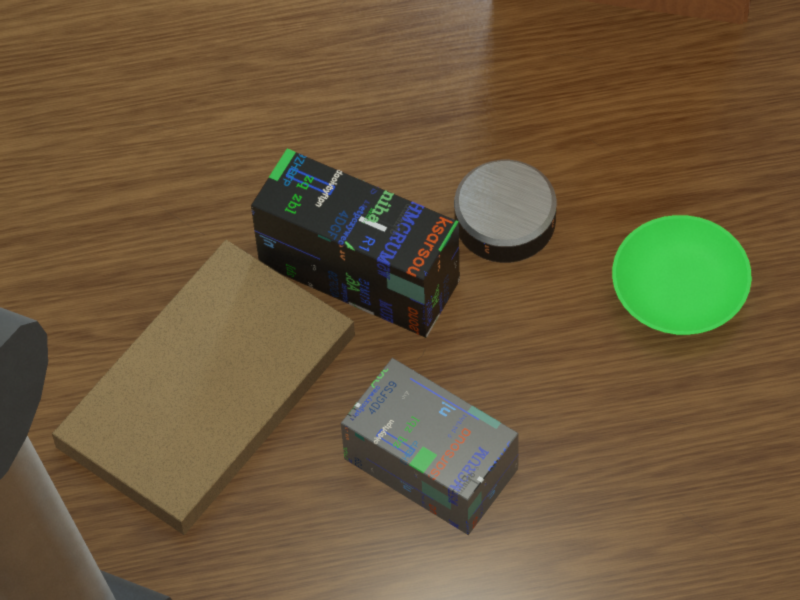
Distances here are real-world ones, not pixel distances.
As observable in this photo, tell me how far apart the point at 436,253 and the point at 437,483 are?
190 millimetres

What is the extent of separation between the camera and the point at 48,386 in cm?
232.6

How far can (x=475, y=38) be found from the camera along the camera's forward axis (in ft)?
8.160

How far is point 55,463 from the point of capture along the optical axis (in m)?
2.290

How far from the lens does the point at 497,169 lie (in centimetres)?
237.7

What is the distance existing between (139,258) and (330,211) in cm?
19.1

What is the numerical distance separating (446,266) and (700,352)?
220 millimetres

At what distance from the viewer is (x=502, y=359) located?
2326 mm

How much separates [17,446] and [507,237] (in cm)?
75.1

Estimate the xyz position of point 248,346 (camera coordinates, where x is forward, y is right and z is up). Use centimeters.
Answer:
(231.0, -12.3, -3.8)

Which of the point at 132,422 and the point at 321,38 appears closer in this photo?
the point at 132,422

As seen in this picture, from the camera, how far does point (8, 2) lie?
8.273 ft

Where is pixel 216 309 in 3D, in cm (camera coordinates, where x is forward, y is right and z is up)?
(232.8, -15.0, -0.8)

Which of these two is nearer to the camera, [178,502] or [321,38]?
[178,502]

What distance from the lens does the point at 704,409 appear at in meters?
2.298

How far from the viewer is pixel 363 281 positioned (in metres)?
2.309

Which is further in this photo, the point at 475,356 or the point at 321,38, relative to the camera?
the point at 321,38
